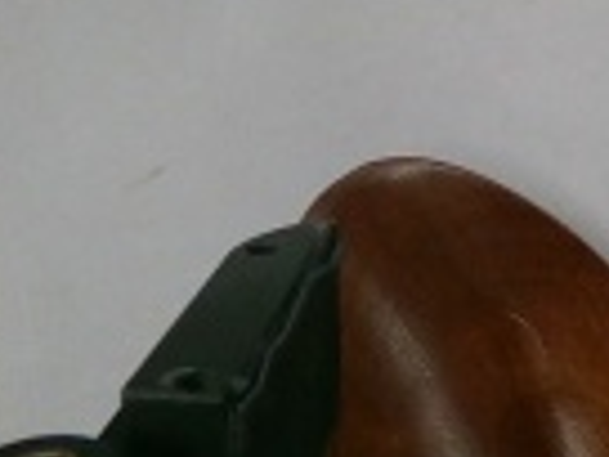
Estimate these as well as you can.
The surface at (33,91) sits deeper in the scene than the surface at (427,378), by 0.07 m.
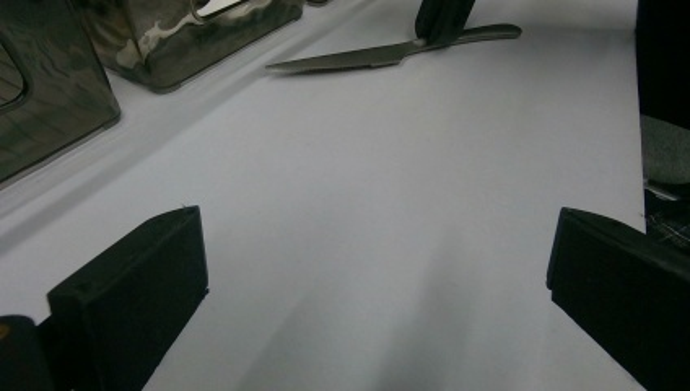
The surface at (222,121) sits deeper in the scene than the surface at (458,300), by 0.05 m.
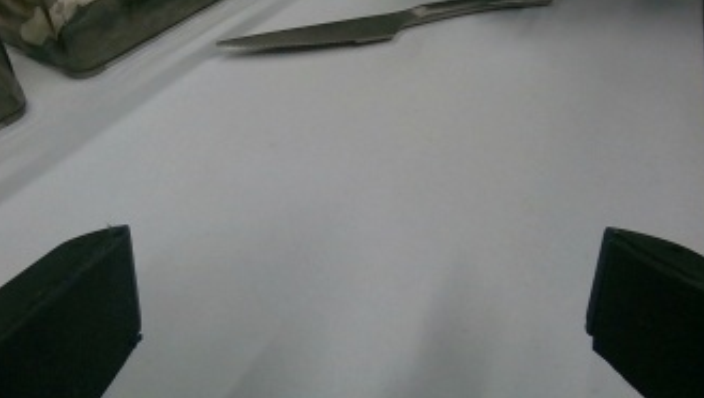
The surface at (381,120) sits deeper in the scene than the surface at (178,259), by 0.06 m.
